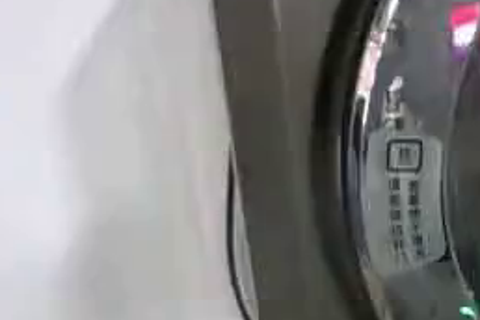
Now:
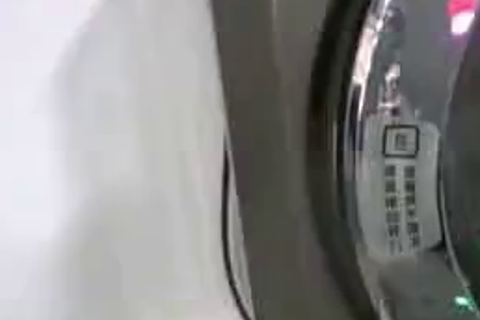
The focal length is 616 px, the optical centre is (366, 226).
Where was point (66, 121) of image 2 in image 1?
[71, 135]
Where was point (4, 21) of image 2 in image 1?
[10, 37]
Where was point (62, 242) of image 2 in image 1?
[68, 255]
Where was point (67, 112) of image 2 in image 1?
[73, 126]
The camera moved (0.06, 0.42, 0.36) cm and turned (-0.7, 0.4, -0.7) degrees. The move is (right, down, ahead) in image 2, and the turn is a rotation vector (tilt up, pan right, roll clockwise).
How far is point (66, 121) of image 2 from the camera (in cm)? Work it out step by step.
Match in image 1: (71, 135)
Lens distortion: small
Corrected for the turn = (71, 135) rotated by (0.7, -0.4, 0.7) degrees = (66, 123)
Shift in y = 123 - 121 = 2 px, too small to triangulate
Depth ≈ 148.0 cm
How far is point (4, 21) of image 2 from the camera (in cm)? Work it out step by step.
Match in image 1: (10, 37)
Lens distortion: small
Corrected for the turn = (10, 37) rotated by (0.7, -0.4, 0.7) degrees = (5, 24)
Shift in y = 24 - 21 = 3 px, too small to triangulate
Depth ≈ 139.7 cm
